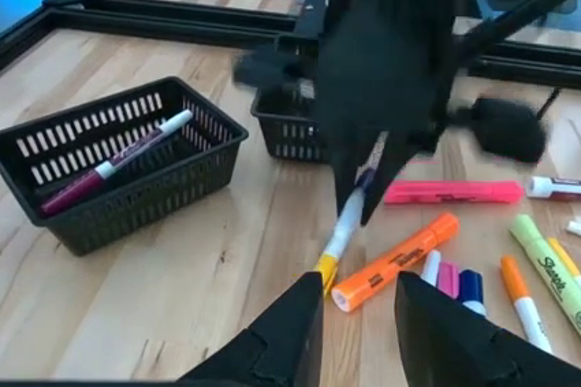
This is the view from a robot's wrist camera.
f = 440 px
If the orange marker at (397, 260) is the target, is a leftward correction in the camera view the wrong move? Yes
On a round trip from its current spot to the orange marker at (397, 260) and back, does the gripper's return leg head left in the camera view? Yes
